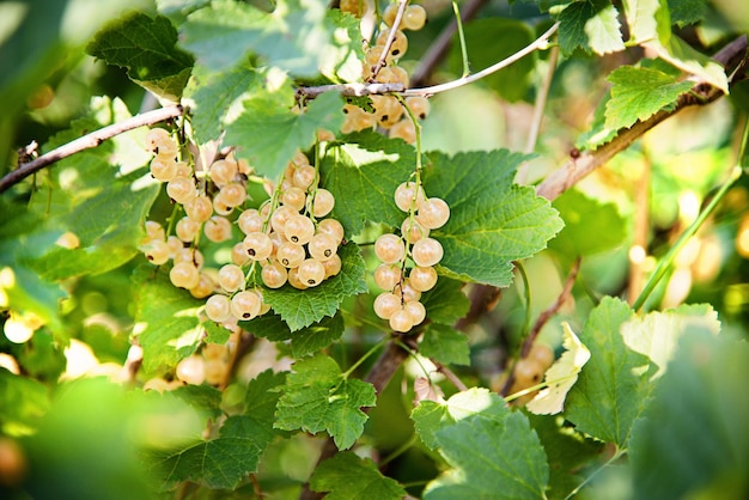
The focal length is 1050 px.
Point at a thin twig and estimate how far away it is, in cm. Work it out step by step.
Pixel: (487, 71)
Edges: (403, 95), (558, 28)
Span in the image = sqrt((558 - 403)^2 + (95 - 28)^2) = 169 px
Real span: about 5.0 cm
Distance from the camera = focal length * real span / span in the image = 1050 * 5.0 / 169 = 31.1 cm
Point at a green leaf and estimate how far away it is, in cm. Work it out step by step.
Pixel: (608, 378)
Edges: (606, 441), (612, 298)
Span in the image = sqrt((612 - 606)^2 + (441 - 298)^2) = 143 px
Real span: about 4.3 cm
Distance from the camera = focal length * real span / span in the image = 1050 * 4.3 / 143 = 31.6 cm
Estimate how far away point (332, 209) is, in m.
0.308
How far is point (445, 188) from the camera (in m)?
0.327
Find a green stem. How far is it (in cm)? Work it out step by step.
Pixel: (684, 238)
Edges: (632, 308), (747, 128)
Span in the image = sqrt((747 - 632)^2 + (308 - 128)^2) = 214 px
Real span: about 7.1 cm
Distance from the camera = focal length * real span / span in the image = 1050 * 7.1 / 214 = 34.8 cm
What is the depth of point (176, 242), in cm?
32.7
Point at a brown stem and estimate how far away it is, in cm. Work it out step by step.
Pixel: (639, 128)
Edges: (539, 195), (744, 56)
Span in the image = sqrt((744 - 539)^2 + (195 - 56)^2) = 248 px
Real span: about 8.1 cm
Distance from the camera = focal length * real span / span in the image = 1050 * 8.1 / 248 = 34.3 cm
